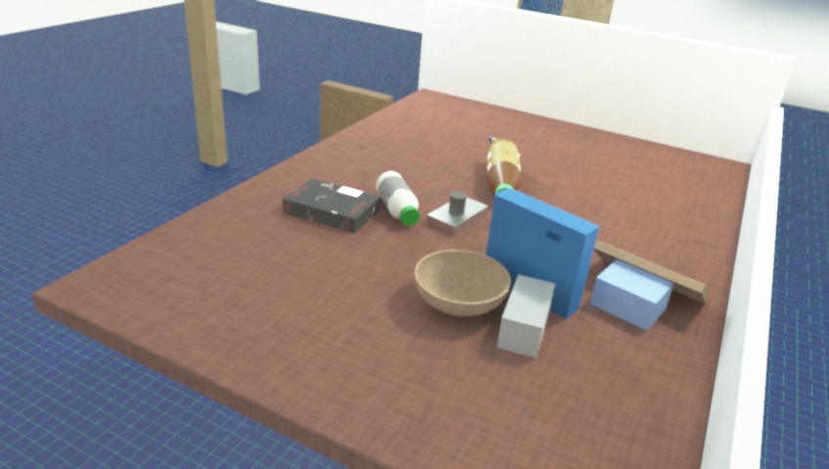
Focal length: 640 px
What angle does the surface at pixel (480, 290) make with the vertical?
57 degrees
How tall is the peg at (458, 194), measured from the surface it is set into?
0.032 metres
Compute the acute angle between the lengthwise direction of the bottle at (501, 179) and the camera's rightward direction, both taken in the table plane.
84 degrees
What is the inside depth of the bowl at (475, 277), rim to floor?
0.043 metres
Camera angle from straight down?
60 degrees
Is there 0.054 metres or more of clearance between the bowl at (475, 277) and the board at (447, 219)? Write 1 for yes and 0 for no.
1
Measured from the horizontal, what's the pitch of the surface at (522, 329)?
90 degrees
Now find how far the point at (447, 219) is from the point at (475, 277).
0.162 metres
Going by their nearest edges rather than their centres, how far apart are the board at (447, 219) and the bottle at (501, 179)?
0.026 metres
